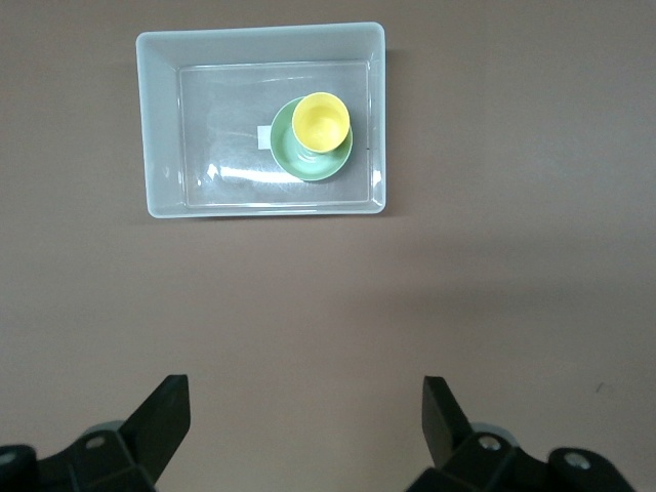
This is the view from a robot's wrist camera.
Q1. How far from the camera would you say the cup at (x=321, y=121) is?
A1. In this image, the depth of the cup at (x=321, y=121) is roughly 21.0 inches.

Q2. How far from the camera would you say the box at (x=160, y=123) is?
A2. In this image, the depth of the box at (x=160, y=123) is roughly 22.5 inches.

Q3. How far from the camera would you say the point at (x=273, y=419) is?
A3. In this image, the depth of the point at (x=273, y=419) is roughly 26.2 inches.

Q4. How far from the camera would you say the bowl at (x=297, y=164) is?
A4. In this image, the depth of the bowl at (x=297, y=164) is roughly 24.1 inches.

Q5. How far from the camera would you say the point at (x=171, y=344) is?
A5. In this image, the depth of the point at (x=171, y=344) is roughly 25.9 inches.

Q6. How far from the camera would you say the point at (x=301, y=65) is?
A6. In this image, the depth of the point at (x=301, y=65) is roughly 23.6 inches.

